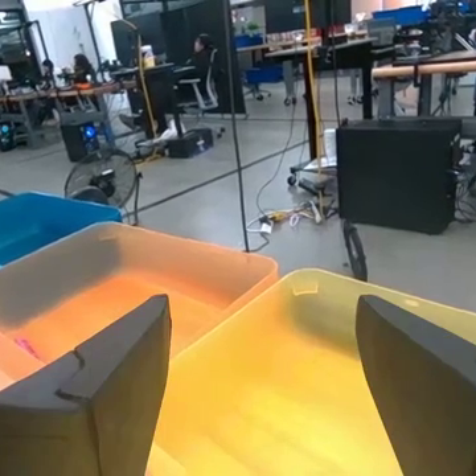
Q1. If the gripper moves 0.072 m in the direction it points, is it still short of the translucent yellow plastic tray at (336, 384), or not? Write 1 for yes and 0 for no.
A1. 1

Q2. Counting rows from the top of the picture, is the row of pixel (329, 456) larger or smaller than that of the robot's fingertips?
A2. larger

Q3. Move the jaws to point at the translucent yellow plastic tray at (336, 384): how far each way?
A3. 0.07 m to the right, 0.15 m down

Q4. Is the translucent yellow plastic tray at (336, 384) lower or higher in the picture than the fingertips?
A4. lower

